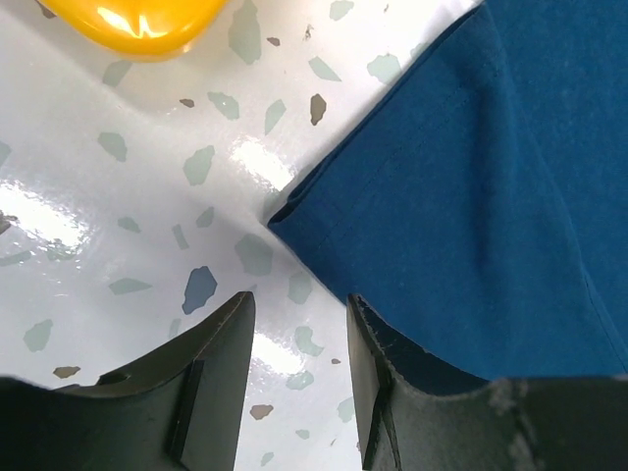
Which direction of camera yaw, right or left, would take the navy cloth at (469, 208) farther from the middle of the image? left
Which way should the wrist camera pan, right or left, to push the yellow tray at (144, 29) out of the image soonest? right
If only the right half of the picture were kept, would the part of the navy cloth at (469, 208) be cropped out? no
